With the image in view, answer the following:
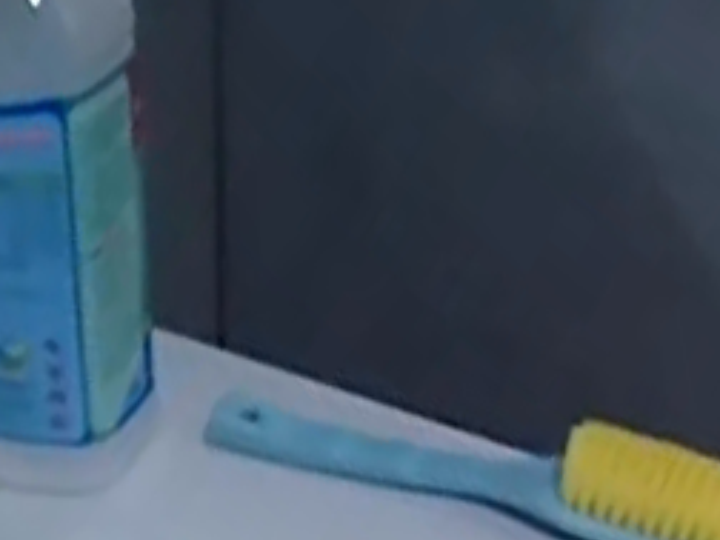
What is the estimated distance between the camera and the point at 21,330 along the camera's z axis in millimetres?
562

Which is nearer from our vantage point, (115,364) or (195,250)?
(115,364)

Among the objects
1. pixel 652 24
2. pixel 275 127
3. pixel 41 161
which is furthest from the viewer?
pixel 275 127

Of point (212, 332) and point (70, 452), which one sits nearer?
point (70, 452)

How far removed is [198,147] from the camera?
829 millimetres

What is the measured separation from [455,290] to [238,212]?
0.12 meters

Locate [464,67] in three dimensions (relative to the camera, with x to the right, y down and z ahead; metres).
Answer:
(0.050, -0.097, 0.760)

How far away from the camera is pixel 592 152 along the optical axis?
756 millimetres

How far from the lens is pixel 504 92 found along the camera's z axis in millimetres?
757

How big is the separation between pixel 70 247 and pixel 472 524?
17.2cm

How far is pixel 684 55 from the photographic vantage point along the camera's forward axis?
723mm

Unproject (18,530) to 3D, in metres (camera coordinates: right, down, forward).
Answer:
(-0.120, 0.091, 0.578)

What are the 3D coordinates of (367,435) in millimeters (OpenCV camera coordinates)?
(3, 64, 624)

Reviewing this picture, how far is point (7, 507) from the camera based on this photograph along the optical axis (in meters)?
0.59

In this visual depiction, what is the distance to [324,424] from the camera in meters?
0.63

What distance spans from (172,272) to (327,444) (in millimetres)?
273

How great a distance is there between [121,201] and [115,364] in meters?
0.06

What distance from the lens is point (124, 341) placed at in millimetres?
583

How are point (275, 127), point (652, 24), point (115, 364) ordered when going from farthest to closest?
point (275, 127) → point (652, 24) → point (115, 364)

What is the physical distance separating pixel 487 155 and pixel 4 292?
11.84 inches

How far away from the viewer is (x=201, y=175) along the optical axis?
0.84m

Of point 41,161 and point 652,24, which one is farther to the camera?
point 652,24
